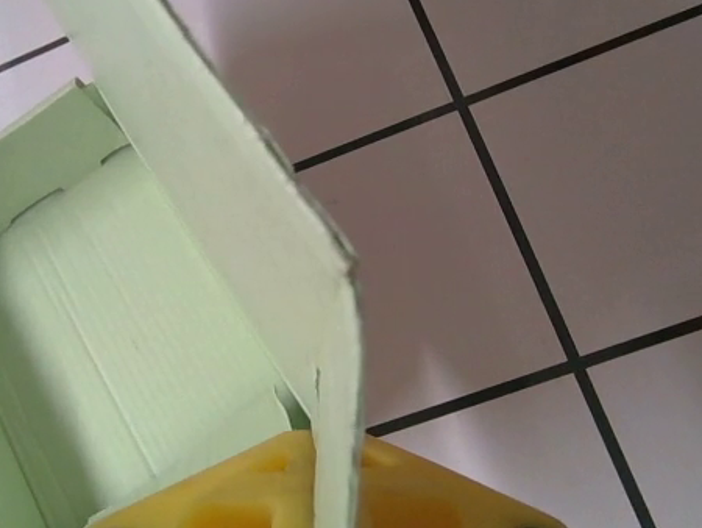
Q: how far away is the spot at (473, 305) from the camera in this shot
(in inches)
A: Roughly 8.4 inches from the viewpoint.
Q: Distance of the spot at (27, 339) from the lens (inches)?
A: Approximately 9.2 inches.
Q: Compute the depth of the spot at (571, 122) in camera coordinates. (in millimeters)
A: Maybe 222 millimeters.
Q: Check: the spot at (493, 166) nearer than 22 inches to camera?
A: yes
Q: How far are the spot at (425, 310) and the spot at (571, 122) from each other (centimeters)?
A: My estimate is 8.4 centimeters.
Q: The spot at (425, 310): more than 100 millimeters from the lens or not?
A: yes
